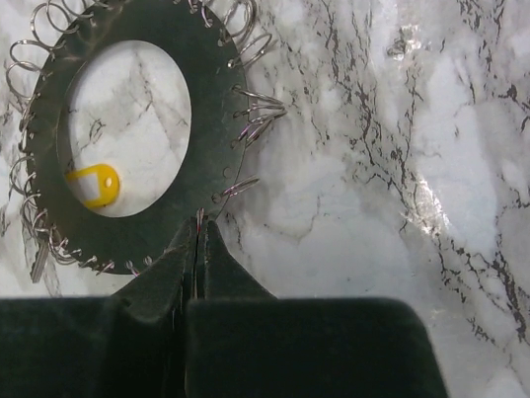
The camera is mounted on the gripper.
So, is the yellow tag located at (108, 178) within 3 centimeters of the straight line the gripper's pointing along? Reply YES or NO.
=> NO
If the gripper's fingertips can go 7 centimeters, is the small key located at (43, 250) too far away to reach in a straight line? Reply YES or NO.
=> YES
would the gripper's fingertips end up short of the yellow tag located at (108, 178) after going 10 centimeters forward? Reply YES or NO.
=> NO
